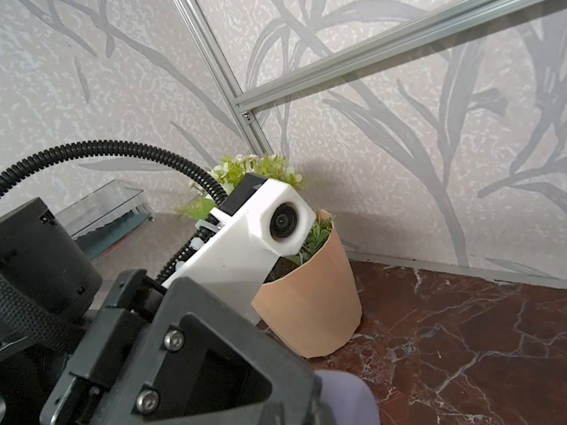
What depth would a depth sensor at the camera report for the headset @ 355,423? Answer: ~11.0 centimeters
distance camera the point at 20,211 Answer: ~18.9 centimeters
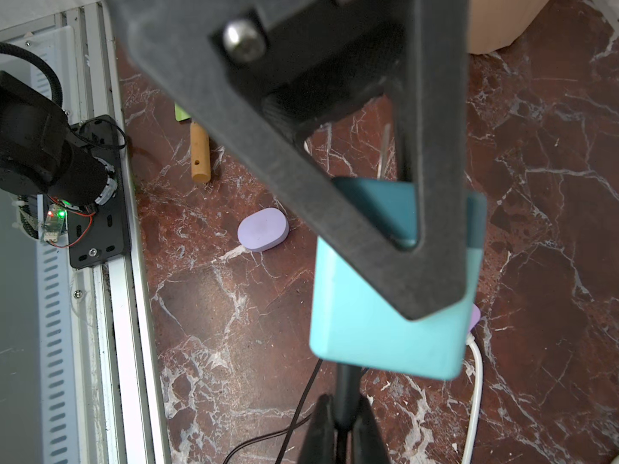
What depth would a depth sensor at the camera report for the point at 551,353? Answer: ~28.3 centimeters
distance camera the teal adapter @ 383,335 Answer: ~7.0 centimeters
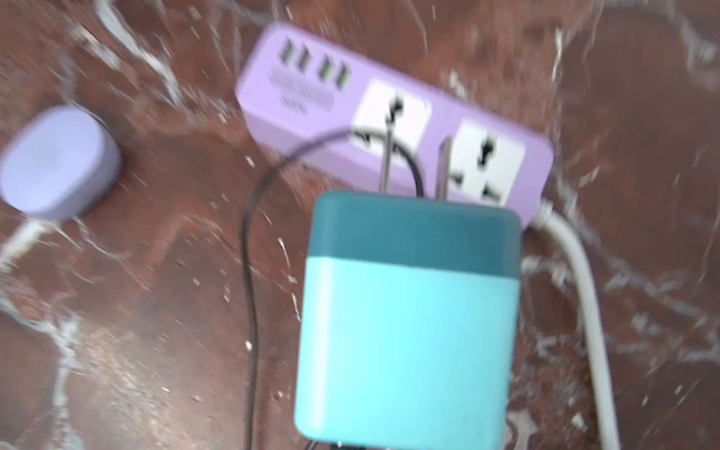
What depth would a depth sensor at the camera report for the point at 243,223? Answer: ~22.6 centimeters
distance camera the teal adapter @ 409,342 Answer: ~7.2 centimeters
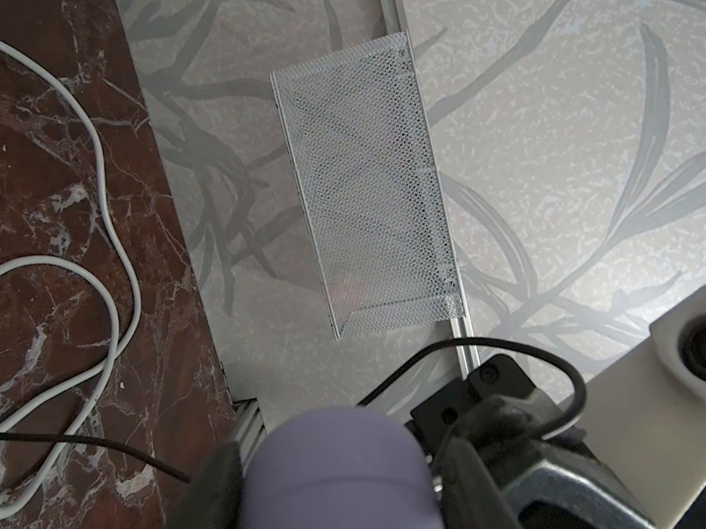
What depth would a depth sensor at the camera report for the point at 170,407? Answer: ~57.8 centimeters
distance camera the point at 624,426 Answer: ~17.1 centimeters
